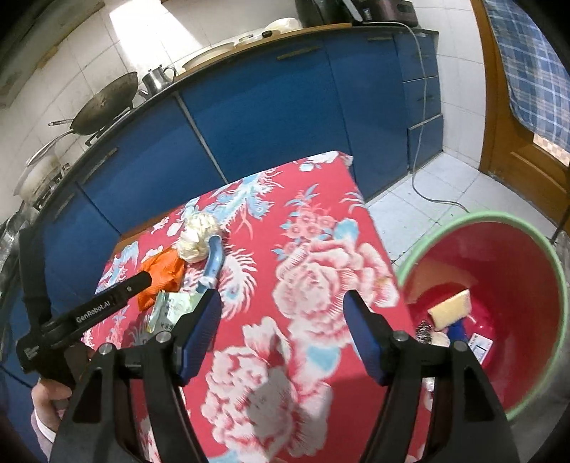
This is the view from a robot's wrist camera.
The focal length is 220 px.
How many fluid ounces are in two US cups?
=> 16 fluid ounces.
Give an estimate of the distance between the kettle at pixel (157, 80) and the packet at pixel (171, 308). In cm, please.
=> 92.3 centimeters
What's the camera's distance to the orange bag at pixel (160, 278) (cm)?
=> 24.6 centimeters
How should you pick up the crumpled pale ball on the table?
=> Close your fingers around it gently, since it looks light and easy to squash.
depth from camera for the kettle at pixel (157, 80)
In cm, please.
=> 62.1 centimeters
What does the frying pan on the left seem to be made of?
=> Dark metal.
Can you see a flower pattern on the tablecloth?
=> Yes, the tablecloth has a flower pattern on it.
